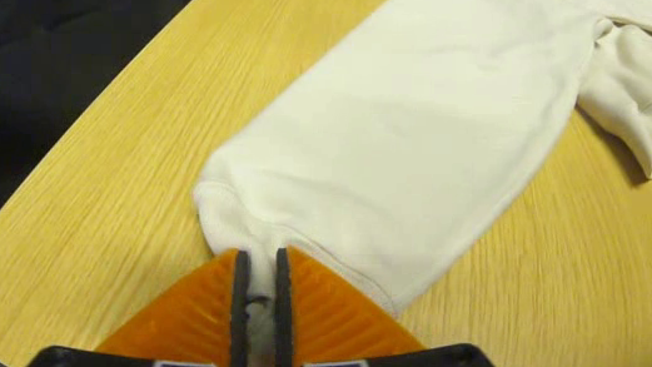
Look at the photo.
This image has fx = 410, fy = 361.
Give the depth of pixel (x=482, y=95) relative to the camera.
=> Approximately 22.2 centimetres.
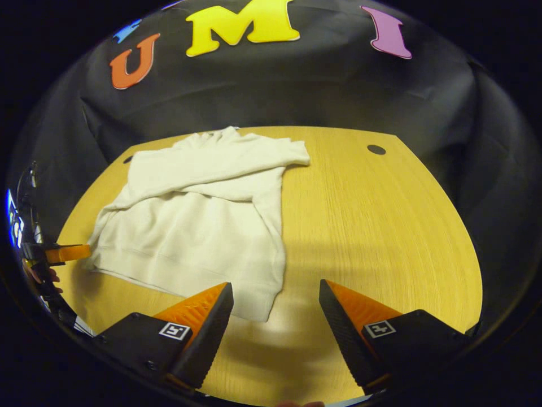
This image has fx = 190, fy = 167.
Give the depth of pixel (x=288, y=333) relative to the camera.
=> Approximately 15.3 centimetres.
